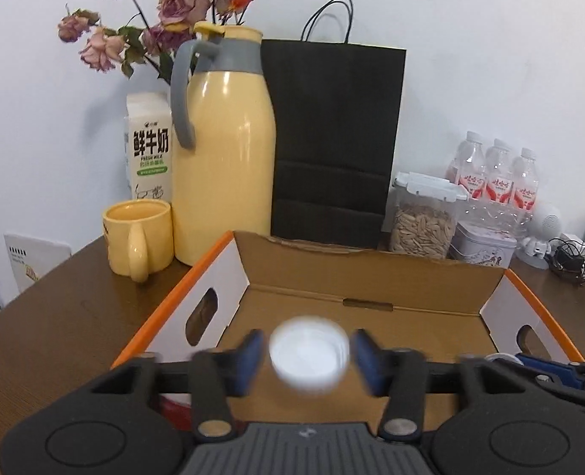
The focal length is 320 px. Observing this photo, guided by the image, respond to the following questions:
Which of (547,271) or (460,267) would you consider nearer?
(460,267)

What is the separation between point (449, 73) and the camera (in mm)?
484

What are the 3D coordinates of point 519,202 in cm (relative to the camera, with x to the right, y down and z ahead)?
(43.1, -7.4, 49.2)

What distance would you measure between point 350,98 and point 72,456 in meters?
0.489

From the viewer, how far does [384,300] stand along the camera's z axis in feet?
1.145

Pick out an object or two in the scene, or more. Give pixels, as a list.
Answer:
- white cap (310, 361)

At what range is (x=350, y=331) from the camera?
310mm

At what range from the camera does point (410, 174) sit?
53.5 cm

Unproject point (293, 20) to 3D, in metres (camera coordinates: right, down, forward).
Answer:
(-0.003, -0.411, 0.496)

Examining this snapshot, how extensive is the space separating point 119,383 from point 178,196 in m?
0.334

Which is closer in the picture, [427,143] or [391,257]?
[391,257]

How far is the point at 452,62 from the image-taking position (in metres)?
0.476

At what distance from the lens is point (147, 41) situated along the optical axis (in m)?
0.432

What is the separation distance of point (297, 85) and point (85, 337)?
0.441 metres

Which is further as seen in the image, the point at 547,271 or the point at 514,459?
the point at 547,271

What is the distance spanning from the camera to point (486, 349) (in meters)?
0.281

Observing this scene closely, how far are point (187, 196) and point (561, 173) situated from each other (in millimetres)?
725

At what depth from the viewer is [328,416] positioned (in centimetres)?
21.4
